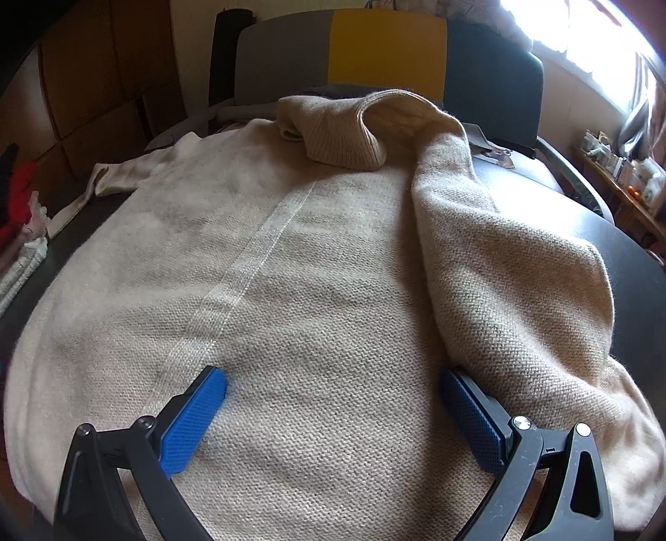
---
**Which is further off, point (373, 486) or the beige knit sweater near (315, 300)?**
The beige knit sweater near (315, 300).

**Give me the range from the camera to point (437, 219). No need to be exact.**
13 centimetres.

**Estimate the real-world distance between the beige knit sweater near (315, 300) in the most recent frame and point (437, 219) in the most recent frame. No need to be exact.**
8 centimetres.

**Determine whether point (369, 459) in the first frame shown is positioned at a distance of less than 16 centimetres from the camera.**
Yep.

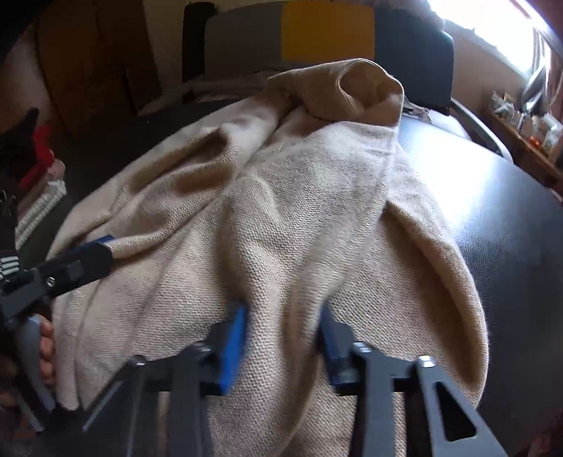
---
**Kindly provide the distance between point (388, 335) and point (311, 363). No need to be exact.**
5 centimetres.

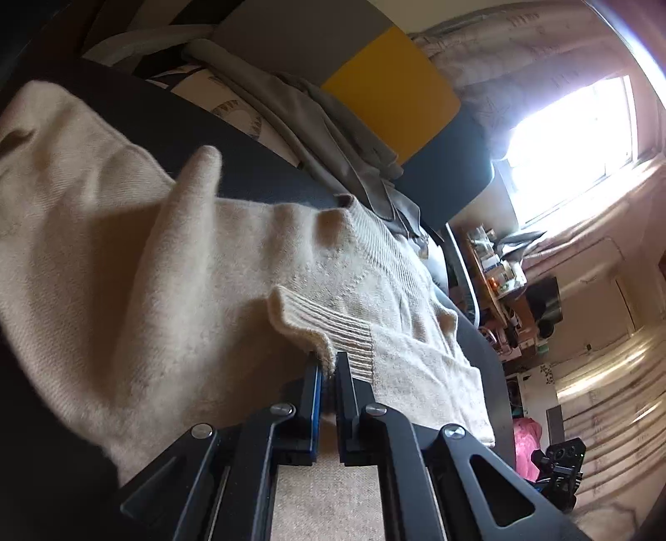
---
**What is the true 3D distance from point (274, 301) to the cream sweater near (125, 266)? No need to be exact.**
8 centimetres.

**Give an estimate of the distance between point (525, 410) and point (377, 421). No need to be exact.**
327 centimetres.

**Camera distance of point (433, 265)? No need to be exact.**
83 centimetres.

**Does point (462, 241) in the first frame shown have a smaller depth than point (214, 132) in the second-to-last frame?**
Yep.

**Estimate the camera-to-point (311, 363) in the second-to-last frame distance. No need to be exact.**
9 centimetres.

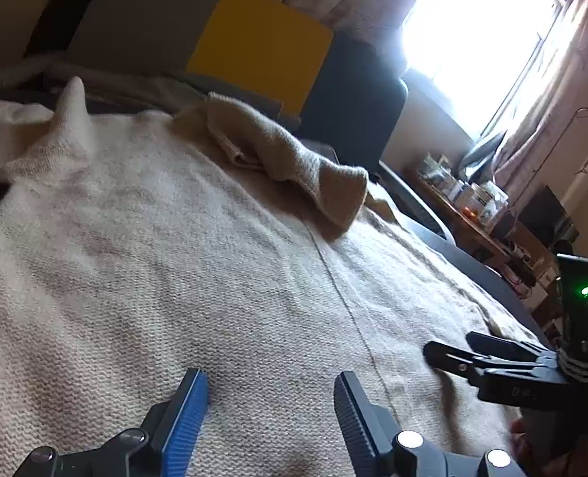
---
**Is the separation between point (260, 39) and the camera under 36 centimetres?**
Nope.

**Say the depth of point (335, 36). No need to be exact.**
91 centimetres.

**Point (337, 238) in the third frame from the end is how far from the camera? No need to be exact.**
12 centimetres.

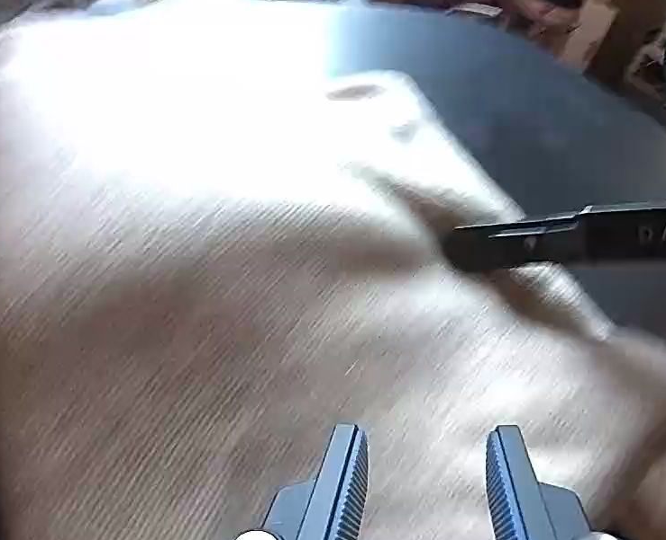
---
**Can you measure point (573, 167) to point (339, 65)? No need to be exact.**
24 centimetres.

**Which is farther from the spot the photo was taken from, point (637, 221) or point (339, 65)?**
Point (339, 65).

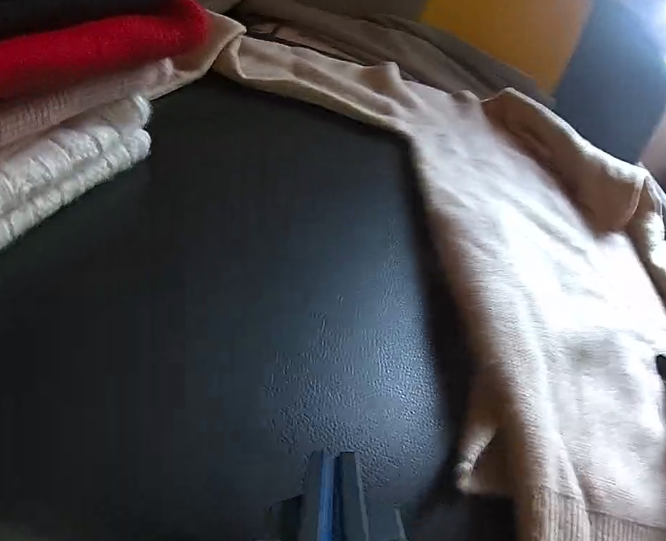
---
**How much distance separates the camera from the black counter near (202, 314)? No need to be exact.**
18 centimetres.

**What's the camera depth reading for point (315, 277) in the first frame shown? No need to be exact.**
14 centimetres.

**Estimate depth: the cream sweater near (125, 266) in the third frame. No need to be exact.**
10 centimetres.

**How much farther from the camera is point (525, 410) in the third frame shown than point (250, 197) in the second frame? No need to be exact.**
187 centimetres.

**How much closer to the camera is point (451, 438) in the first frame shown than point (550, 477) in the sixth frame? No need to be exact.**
8 centimetres.

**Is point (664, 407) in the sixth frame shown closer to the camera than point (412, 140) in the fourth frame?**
Yep.

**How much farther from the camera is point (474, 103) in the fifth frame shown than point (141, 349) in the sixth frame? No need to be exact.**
35 centimetres.

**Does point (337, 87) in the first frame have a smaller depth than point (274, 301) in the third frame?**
Nope.

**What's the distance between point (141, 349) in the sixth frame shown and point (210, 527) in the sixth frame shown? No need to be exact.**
8 centimetres.

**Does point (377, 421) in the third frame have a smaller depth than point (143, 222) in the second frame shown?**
Yep.

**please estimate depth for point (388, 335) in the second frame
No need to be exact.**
10 centimetres.

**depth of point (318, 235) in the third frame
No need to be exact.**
22 centimetres.

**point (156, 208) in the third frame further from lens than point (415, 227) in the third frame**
Nope.

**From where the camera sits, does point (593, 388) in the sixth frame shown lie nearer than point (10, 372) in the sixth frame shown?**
Nope.

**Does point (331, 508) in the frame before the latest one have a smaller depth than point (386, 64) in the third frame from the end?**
Yep.

